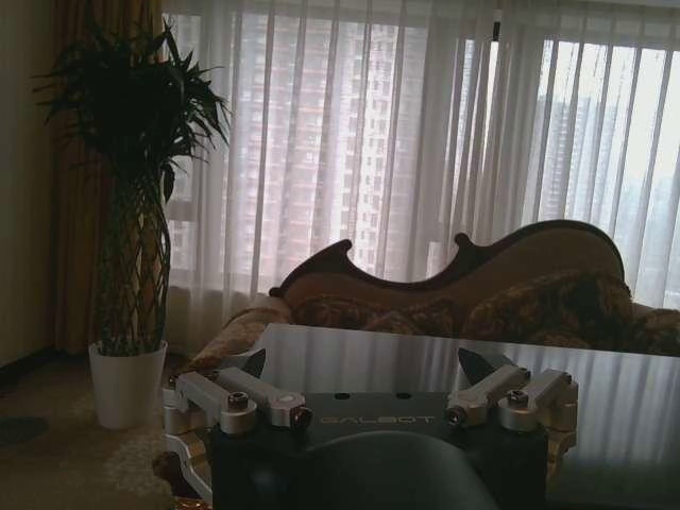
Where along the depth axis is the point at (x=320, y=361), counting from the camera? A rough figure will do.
about 0.57m
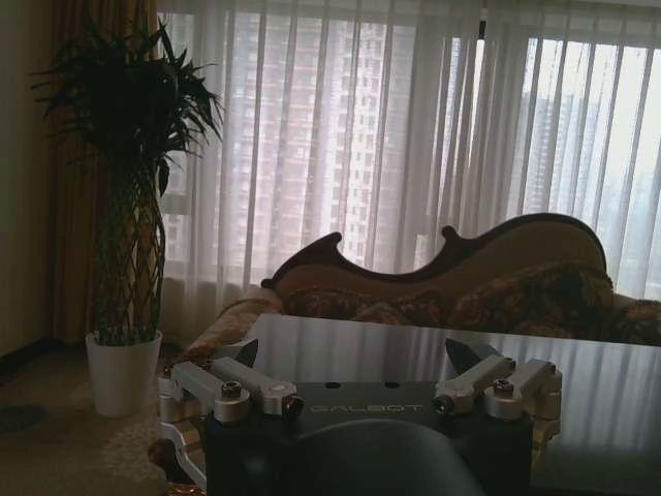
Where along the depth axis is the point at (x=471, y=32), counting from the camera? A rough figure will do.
about 2.45m
